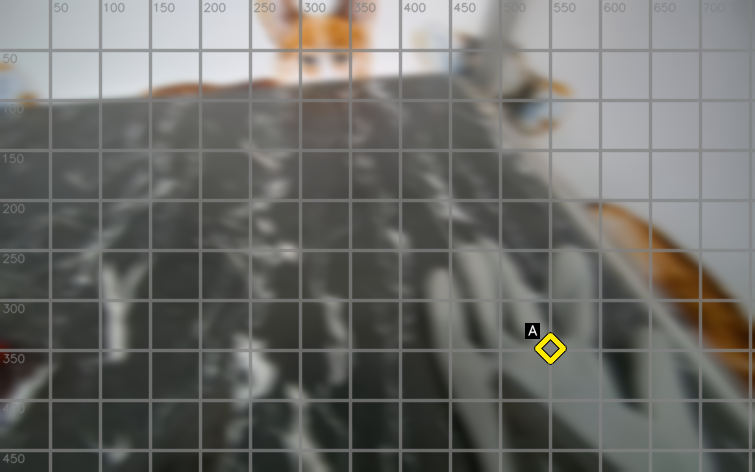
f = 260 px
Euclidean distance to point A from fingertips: 0.11 m
